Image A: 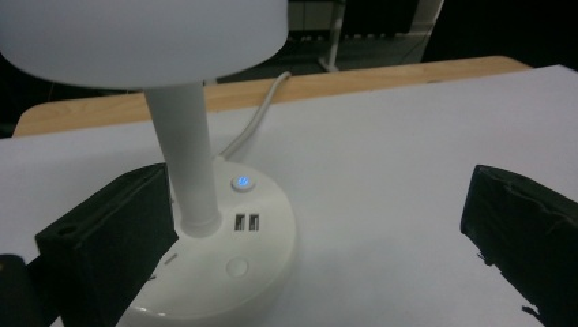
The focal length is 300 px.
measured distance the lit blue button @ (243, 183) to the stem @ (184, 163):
7 cm
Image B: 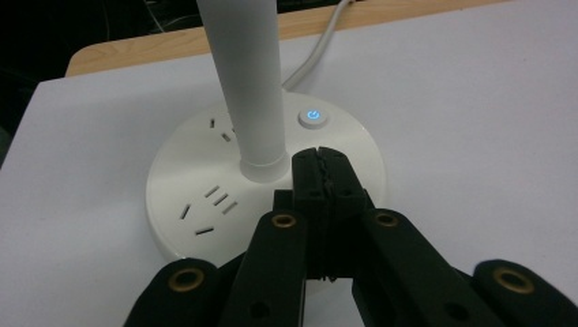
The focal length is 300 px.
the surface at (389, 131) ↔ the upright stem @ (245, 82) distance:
13 cm
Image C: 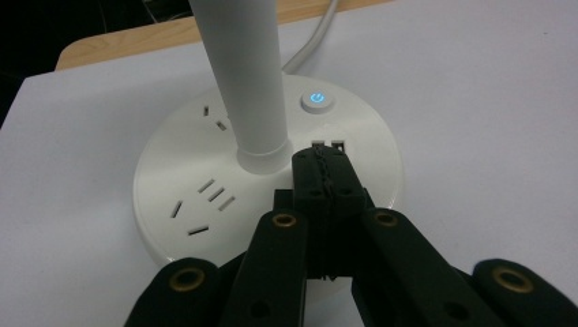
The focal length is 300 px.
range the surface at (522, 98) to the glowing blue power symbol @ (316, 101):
14 cm
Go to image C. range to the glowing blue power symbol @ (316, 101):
14 cm
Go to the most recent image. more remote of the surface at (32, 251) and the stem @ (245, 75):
The surface at (32, 251)
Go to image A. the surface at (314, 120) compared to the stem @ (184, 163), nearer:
The stem @ (184, 163)
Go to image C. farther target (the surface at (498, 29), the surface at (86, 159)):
The surface at (498, 29)
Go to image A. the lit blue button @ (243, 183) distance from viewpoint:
20 cm
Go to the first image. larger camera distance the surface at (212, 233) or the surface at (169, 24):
The surface at (212, 233)
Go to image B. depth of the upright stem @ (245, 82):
10 cm
